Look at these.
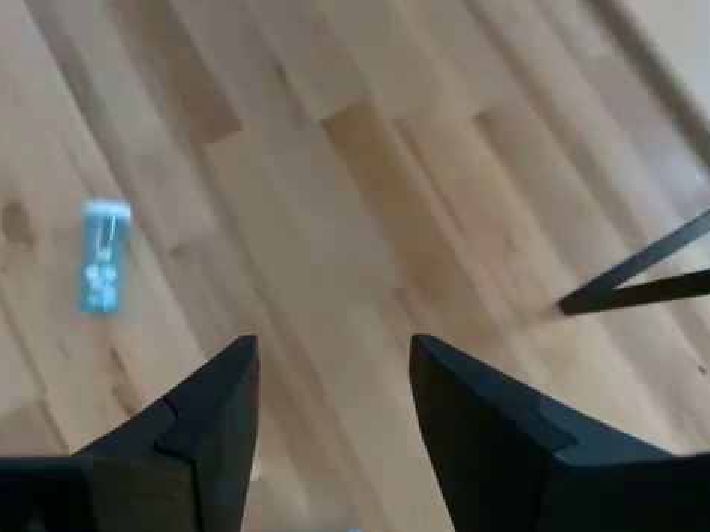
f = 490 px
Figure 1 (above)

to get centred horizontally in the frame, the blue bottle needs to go right.
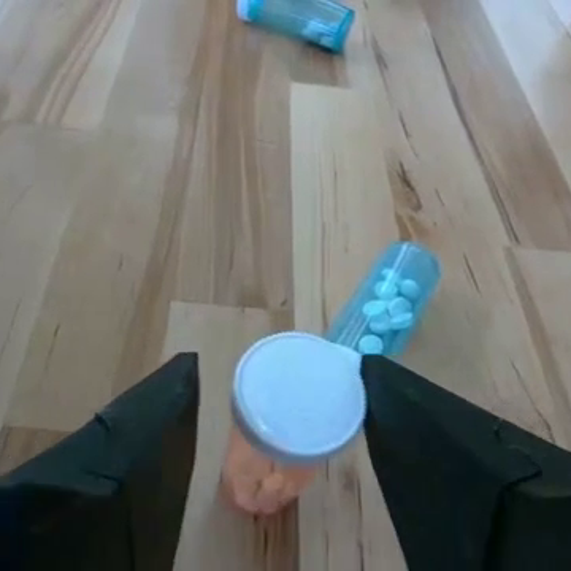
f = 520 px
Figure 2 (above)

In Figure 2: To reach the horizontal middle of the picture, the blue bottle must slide left.
